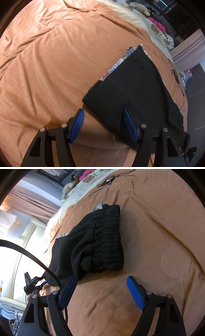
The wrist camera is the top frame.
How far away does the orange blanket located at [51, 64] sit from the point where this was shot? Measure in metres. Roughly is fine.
0.11 m

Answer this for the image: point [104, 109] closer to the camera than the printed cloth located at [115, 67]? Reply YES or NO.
YES

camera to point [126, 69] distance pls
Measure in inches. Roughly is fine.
7 in

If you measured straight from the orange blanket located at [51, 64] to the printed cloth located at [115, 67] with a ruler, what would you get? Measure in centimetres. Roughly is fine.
13 cm

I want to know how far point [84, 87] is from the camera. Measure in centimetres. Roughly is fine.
12 cm

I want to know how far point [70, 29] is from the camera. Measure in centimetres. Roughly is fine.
16 cm

